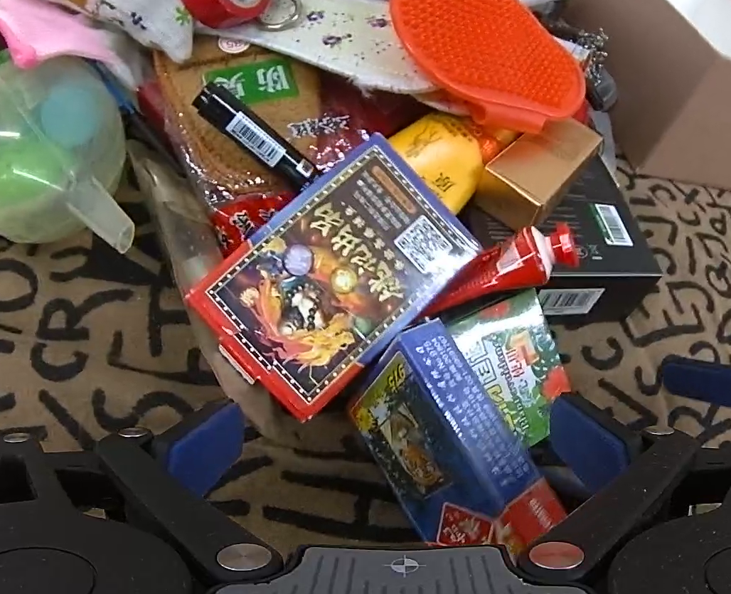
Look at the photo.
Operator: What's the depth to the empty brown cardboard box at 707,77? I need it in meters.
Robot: 0.275
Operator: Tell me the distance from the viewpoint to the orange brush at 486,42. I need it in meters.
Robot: 0.224
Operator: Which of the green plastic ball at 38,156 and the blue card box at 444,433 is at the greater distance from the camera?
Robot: green plastic ball
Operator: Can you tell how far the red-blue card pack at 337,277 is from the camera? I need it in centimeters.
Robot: 18.2
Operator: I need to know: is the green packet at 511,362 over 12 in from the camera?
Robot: Nope
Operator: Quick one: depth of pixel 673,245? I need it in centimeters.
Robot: 31.3
